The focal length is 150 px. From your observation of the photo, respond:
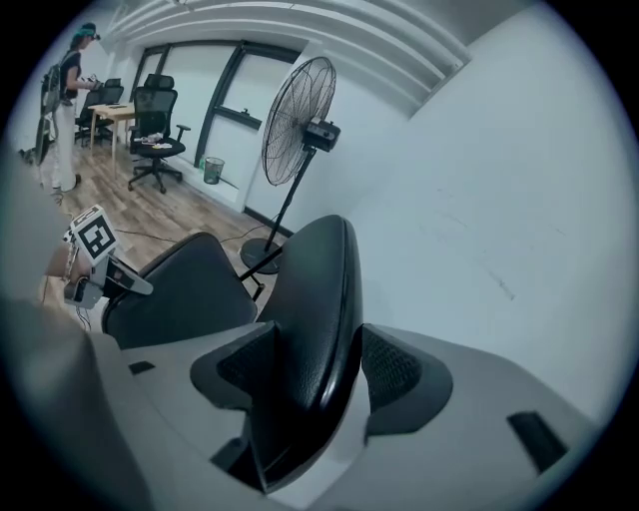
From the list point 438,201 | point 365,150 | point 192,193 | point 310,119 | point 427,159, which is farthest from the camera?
point 192,193

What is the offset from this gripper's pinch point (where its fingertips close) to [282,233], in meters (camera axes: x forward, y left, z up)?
(1.559, 0.408, 0.274)

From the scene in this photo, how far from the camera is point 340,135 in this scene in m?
1.070

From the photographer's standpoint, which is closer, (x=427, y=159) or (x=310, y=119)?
(x=427, y=159)

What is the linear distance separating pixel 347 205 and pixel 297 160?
66.5cm

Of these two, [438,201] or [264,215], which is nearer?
[438,201]

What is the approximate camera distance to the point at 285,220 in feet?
5.220

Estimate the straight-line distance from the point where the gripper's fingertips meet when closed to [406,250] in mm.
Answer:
335

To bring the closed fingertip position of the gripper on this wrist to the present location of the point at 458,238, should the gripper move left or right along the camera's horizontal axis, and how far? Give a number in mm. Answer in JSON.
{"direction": "right", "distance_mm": 265}

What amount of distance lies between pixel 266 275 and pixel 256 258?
0.167 meters

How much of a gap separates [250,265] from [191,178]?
146.8 cm

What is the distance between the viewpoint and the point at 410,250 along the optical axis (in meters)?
0.332

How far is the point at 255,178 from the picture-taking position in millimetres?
1373

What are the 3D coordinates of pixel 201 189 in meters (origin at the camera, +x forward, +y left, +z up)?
(1.468, 1.418, 0.766)

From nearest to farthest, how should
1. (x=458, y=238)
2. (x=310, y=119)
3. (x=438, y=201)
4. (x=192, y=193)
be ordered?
1. (x=458, y=238)
2. (x=438, y=201)
3. (x=310, y=119)
4. (x=192, y=193)

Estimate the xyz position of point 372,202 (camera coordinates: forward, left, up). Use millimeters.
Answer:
(776, -296, 276)

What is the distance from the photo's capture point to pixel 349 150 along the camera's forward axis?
1.125 metres

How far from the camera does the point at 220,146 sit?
1.437m

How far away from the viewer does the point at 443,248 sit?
0.801 ft

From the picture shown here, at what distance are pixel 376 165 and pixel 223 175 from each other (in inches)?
71.92

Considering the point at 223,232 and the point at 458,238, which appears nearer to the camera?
the point at 458,238

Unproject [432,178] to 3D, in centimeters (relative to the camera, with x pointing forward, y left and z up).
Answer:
(36.7, -34.6, 22.7)

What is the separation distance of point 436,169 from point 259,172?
4.818 feet

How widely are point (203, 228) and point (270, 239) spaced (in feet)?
2.143

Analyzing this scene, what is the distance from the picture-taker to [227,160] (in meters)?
1.528

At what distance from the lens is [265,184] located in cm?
139.6
